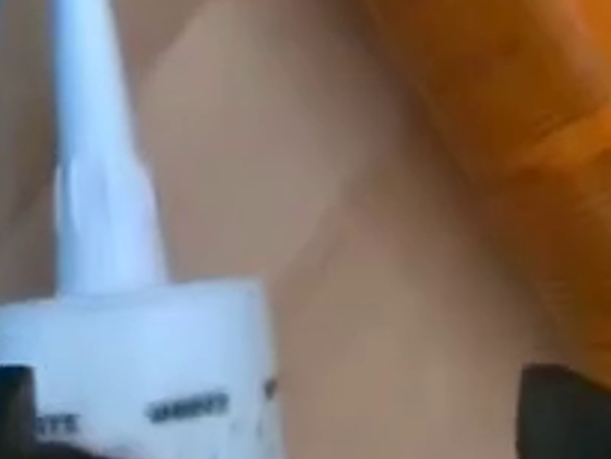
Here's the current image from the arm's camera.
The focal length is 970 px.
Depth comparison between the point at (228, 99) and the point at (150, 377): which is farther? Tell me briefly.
Probably the point at (228, 99).
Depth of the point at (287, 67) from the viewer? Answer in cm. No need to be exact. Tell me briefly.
It's about 20 cm away.
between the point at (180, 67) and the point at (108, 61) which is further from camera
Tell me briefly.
Farther: the point at (180, 67)
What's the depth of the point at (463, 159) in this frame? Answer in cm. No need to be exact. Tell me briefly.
19 cm or so.
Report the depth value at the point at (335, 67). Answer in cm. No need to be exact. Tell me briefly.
About 21 cm.
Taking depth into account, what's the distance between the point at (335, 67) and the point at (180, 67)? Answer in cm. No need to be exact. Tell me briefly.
Just about 3 cm.
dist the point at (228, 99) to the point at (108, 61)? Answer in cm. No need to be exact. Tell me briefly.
They're about 5 cm apart.
